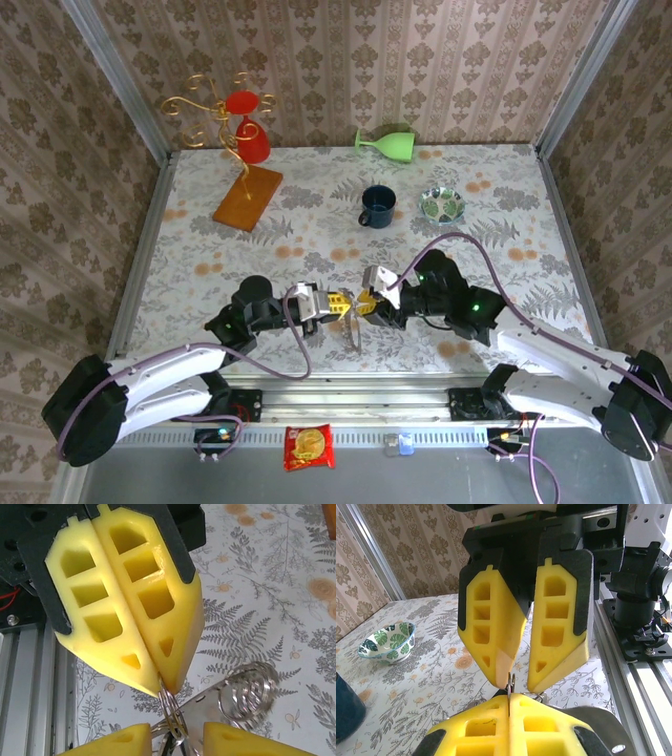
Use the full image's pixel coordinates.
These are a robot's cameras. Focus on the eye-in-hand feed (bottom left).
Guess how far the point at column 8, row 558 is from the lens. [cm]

12.1 centimetres

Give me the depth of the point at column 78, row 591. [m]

0.097 metres

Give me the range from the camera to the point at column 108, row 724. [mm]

276 millimetres

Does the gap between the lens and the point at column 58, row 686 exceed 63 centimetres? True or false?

false

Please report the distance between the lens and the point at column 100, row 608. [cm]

9.4 centimetres

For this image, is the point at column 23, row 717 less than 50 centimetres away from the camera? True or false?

true

